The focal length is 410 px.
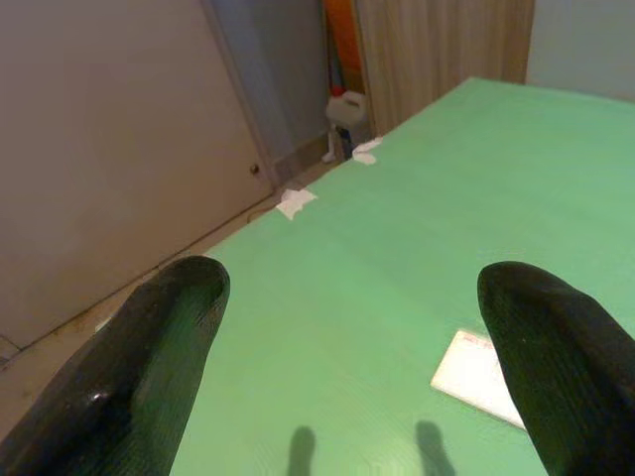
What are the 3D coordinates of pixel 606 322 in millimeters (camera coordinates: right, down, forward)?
(48, 14, 67)

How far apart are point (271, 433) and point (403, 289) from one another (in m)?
0.17

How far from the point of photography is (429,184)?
1.557 feet

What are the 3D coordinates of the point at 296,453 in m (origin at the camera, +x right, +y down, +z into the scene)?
(-0.019, 0.157, 0.296)

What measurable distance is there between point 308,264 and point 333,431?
17.9cm

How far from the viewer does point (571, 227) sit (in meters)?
0.38

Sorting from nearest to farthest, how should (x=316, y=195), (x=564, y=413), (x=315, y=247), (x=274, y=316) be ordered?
(x=564, y=413), (x=274, y=316), (x=315, y=247), (x=316, y=195)

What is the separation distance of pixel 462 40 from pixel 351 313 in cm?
67.1

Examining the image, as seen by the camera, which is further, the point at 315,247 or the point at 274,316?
the point at 315,247

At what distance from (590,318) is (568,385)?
0.039ft

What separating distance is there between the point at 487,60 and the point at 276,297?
0.66 meters

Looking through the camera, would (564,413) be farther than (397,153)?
No

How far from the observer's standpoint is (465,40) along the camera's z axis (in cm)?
78.6

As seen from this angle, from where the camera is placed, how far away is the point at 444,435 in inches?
10.90

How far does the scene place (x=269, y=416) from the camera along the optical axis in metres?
0.32

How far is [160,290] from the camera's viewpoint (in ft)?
0.26

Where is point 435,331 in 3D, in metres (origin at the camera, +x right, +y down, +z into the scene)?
(0.094, 0.076, 0.335)

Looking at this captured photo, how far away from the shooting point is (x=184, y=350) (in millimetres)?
74

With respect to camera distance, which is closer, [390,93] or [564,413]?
[564,413]

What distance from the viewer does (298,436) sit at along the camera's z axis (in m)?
0.30

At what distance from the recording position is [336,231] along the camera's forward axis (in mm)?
458

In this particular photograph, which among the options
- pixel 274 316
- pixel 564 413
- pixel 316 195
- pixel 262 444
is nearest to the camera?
pixel 564 413

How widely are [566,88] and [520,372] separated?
57.8 centimetres
